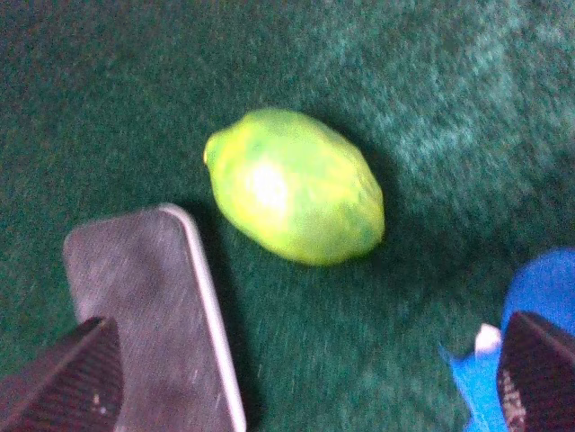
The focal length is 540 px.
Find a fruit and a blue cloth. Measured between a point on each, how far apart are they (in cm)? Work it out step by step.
Fruit: pixel (294, 184), depth ≈ 22.5 cm
Blue cloth: pixel (542, 288), depth ≈ 26.7 cm
Difference across the image ≈ 13.0 cm
Depth difference = 26.7 - 22.5 = 4.2 cm
Straight-line distance = sqrt(difference across the image^2 + depth difference^2) = sqrt(13.0^2 + 4.2^2) = 13.7 cm
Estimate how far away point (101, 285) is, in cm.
24.9
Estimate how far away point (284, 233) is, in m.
0.23
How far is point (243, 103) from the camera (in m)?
0.29
